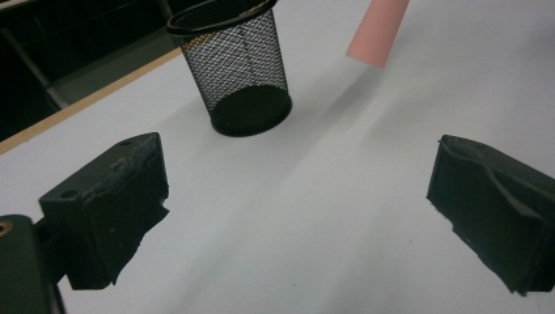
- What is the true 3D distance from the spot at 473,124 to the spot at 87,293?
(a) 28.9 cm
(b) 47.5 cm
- (a) 28.9 cm
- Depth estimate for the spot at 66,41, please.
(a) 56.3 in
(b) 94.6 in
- (a) 56.3 in
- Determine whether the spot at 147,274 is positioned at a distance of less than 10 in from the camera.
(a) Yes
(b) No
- (a) Yes
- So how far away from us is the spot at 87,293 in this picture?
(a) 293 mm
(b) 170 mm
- (b) 170 mm
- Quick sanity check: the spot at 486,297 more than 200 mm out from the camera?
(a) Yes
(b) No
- (b) No
